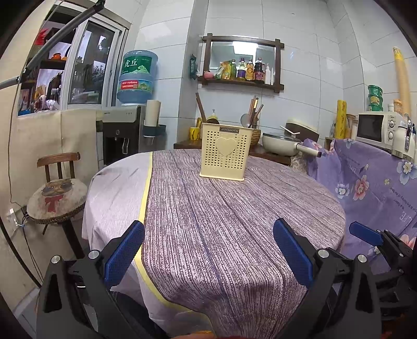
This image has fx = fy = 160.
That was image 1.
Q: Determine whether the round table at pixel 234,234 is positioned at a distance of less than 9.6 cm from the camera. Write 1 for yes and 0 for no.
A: 0
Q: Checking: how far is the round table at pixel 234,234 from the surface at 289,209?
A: Approx. 16.0 cm.
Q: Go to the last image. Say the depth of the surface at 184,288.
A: Approx. 15.2 cm.
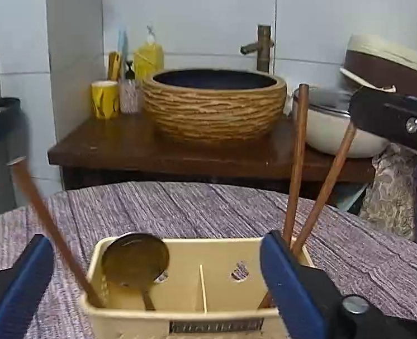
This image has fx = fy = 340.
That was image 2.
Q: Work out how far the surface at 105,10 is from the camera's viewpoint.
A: Approx. 105.0 cm.
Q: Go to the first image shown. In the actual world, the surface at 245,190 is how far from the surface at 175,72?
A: Approx. 103.2 cm.
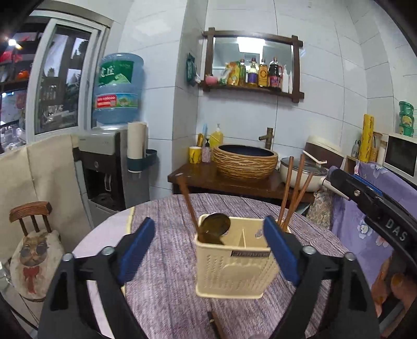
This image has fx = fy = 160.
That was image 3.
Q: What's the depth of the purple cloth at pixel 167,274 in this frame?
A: Approx. 28.2 cm.
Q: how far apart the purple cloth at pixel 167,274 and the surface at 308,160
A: Approx. 94.8 cm.
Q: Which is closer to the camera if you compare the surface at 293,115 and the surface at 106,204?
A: The surface at 106,204.
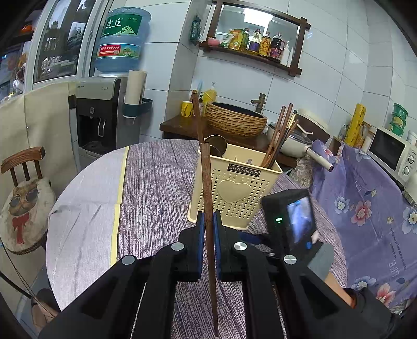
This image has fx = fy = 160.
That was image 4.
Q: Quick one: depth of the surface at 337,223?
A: Approx. 72.1 cm.
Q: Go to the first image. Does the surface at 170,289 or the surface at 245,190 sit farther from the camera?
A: The surface at 245,190.
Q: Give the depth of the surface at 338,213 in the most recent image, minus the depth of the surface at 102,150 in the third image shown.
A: 12.9 cm.
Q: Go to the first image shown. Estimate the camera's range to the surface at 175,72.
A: Approx. 97.0 cm.
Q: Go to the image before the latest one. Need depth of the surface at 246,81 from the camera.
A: Approx. 93.7 cm.
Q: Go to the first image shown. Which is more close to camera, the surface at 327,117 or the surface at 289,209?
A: The surface at 289,209.
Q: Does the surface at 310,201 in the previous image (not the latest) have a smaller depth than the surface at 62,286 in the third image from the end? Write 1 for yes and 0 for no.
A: 0
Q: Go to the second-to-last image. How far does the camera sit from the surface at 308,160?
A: Approx. 84.6 cm.
